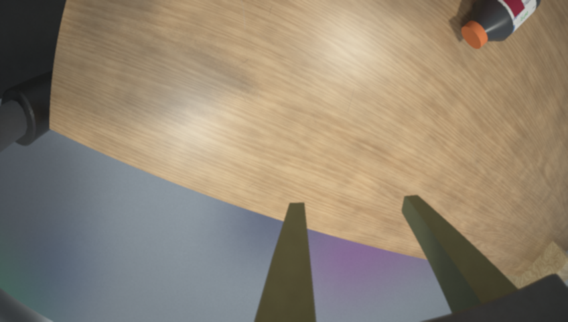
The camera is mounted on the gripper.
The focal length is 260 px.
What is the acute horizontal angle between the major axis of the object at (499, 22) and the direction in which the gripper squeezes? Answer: 40°
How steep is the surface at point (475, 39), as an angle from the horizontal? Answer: 89°
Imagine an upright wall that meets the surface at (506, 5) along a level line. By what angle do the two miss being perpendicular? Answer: 32°
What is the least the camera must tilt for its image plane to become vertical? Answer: 60°
